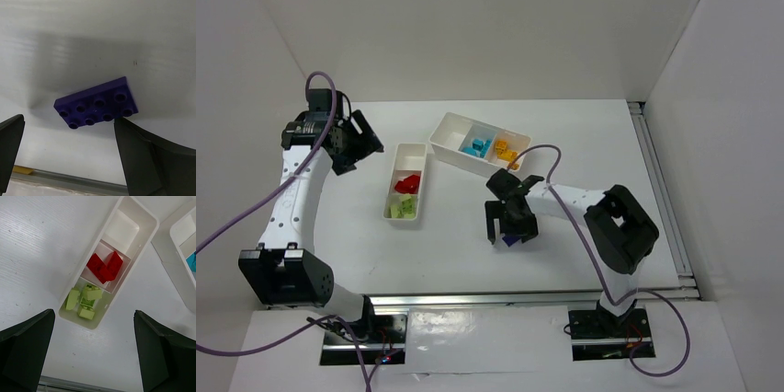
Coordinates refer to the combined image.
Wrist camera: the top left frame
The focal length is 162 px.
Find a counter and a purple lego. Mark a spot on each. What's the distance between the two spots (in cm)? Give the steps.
Counter: at (1, 41), depth ~ 11.6 cm
Purple lego: at (98, 108), depth ~ 12.8 cm
Difference in the image plane ~ 8.7 cm
Depth difference = 12.8 - 11.6 = 1.2 cm
Distance = sqrt(difference in the image plane**2 + depth difference**2) = sqrt(8.7**2 + 1.2**2) = 8.8 cm
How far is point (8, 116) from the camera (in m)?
0.17
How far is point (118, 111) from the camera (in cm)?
13.0
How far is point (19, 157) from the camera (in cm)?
22.8
